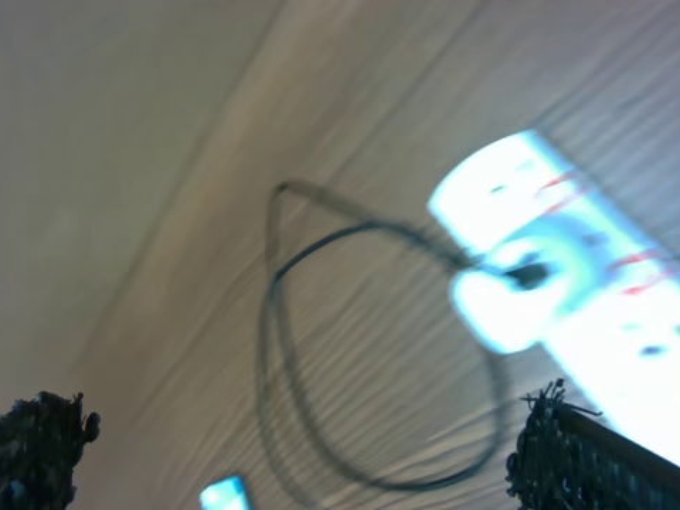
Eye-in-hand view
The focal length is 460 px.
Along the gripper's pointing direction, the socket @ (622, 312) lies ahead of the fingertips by 0.117 m.
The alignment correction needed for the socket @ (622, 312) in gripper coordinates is 0.151 m right and 0.046 m down.
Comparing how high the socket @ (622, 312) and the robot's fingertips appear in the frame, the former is higher.
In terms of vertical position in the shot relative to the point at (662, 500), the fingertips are further up.
